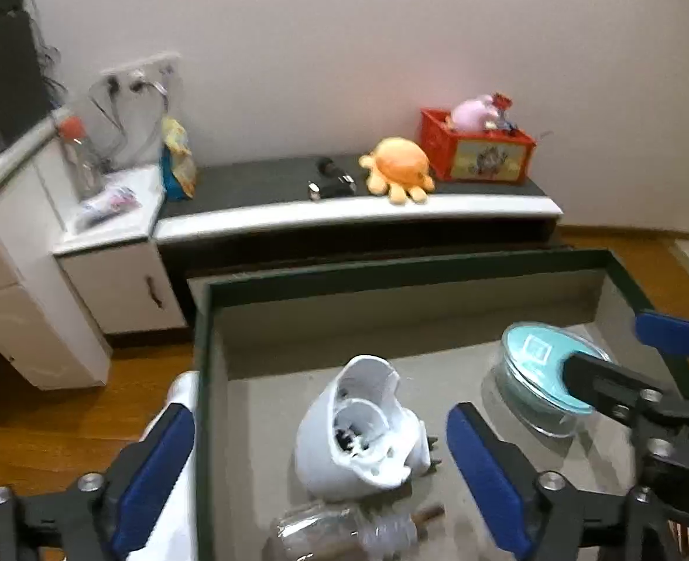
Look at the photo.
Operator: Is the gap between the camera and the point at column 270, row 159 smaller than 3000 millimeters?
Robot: yes
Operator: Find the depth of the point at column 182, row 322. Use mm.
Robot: about 975 millimeters
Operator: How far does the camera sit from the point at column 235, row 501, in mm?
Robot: about 137 millimeters
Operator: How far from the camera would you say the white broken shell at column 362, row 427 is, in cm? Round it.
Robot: about 14 centimeters
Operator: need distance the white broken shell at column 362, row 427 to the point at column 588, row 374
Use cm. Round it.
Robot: about 10 centimeters
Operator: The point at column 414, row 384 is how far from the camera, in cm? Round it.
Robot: about 19 centimeters
